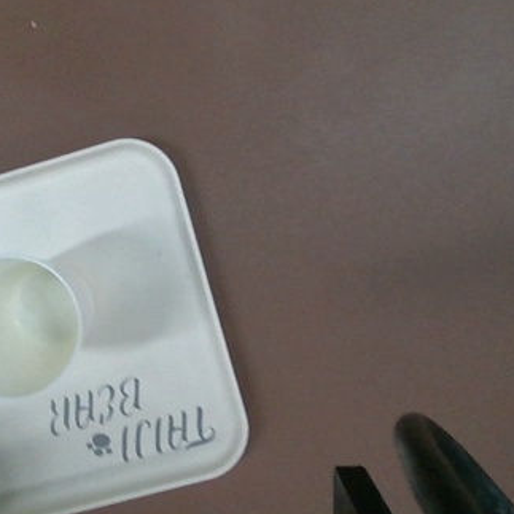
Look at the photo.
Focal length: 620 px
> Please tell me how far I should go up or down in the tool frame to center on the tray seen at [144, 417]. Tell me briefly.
Shift 0.075 meters down.
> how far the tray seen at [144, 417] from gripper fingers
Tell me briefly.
Around 0.242 meters to the tray.
